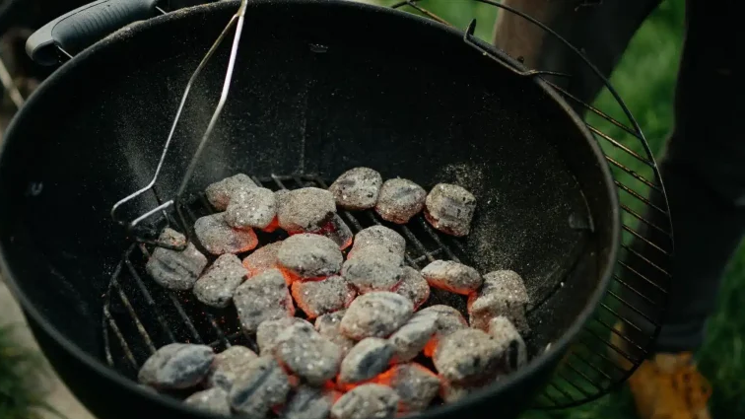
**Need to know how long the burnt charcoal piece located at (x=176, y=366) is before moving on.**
It's about 59 mm long.

